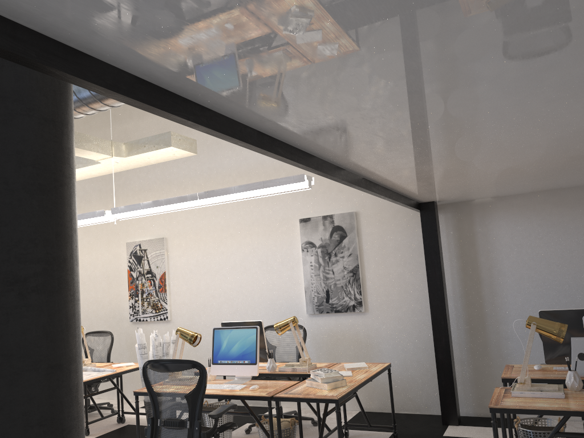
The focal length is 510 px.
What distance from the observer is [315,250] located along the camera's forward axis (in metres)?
6.21

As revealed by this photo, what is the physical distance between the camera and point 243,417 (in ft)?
19.7

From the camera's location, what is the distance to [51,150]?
219 centimetres

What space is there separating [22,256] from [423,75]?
1.71 meters

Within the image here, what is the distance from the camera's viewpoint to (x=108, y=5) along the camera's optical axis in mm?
1223

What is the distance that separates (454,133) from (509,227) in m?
3.04

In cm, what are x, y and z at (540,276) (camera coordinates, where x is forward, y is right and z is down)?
(513, 252, 50)

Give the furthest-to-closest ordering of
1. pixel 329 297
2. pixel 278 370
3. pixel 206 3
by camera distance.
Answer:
pixel 329 297 > pixel 278 370 > pixel 206 3

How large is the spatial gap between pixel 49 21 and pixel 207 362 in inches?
241

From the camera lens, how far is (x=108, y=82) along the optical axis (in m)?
1.52

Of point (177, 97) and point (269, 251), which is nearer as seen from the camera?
point (177, 97)

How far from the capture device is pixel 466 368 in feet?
17.7

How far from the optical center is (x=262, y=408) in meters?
6.36

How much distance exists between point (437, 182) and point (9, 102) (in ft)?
10.2

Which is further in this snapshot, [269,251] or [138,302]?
[138,302]

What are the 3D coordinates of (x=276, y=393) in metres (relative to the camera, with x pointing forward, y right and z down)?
(3.92, -0.12, 1.29)

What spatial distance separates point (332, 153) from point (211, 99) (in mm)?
1123

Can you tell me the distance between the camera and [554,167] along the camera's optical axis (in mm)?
3874

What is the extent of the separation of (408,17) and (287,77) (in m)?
0.49

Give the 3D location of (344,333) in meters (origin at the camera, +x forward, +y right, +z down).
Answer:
(6.03, 0.63, 1.27)

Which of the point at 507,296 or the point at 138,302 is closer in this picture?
the point at 507,296

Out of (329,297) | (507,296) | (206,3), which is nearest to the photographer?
(206,3)

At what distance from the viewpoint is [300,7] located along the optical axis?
130 cm
